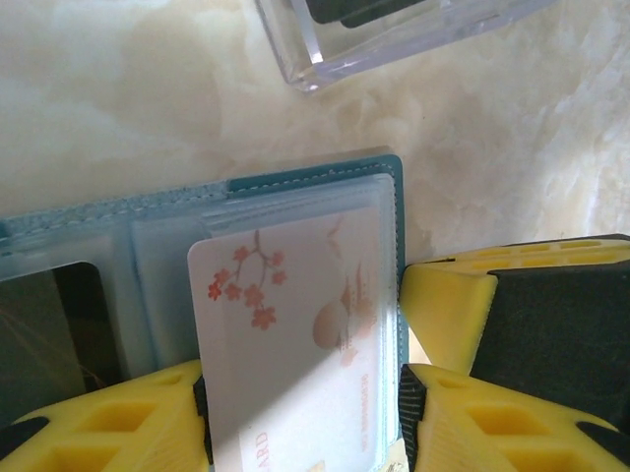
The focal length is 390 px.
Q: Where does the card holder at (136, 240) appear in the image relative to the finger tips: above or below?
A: Above.
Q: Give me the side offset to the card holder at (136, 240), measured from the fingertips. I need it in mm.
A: left by 36
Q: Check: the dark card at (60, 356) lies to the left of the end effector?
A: Yes.
